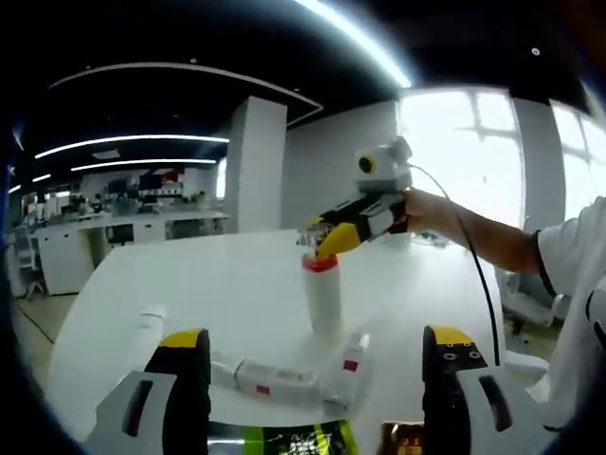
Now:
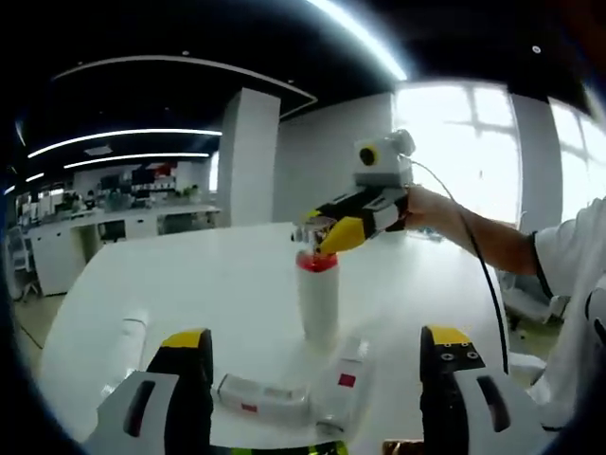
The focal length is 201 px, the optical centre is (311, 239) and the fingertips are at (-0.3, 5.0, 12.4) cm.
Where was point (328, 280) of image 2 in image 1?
[329, 279]
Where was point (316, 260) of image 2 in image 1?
[318, 261]
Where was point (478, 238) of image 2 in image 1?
[474, 237]
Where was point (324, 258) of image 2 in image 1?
[325, 259]
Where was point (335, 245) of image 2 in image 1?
[333, 248]
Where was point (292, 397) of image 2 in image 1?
[302, 379]
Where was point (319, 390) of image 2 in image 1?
[326, 376]
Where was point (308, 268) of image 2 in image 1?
[312, 269]
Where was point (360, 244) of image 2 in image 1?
[355, 246]
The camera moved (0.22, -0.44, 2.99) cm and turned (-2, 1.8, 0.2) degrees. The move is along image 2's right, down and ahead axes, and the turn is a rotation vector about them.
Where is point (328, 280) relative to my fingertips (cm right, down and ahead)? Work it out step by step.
Same point in image 1: (329, 279)
Lens distortion: small
Without the rotation = (329, 279) rotated by (2, -1.8, -0.2) degrees = (323, 272)
Disparity in y = 272 - 280 = -8 px, too small to triangulate
Depth by eye ~ 21.8 cm
Right of the camera = (x - centre x) * depth / focal length = (328 - 311) * 21.8 / 201 = 1.8 cm
Down from the camera = (y - centre y) * depth / focal length = (280 - 239) * 21.8 / 201 = 4.4 cm
From the fingertips = (right, down, depth) - fingertips = (1.8, 4.4, 21.8) - (-0.3, 5.0, 12.4) = (2.1, -0.6, 9.4) cm
Would closing now pinch that exact spot? no
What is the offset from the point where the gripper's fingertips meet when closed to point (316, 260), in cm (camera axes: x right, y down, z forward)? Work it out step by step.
Same point in image 1: (318, 261)
Lens distortion: small
Without the rotation = (318, 261) rotated by (2, -1.8, -0.2) degrees = (312, 254)
Disparity in y = 254 - 260 = -6 px, too small to triangulate
Depth by eye ~ 21.4 cm
Right of the camera = (x - centre x) * depth / focal length = (316 - 311) * 21.4 / 201 = 0.5 cm
Down from the camera = (y - centre y) * depth / focal length = (260 - 239) * 21.4 / 201 = 2.2 cm
From the fingertips = (right, down, depth) - fingertips = (0.5, 2.2, 21.4) - (-0.3, 5.0, 12.4) = (0.8, -2.8, 9.0) cm
Would closing now pinch that exact spot? no
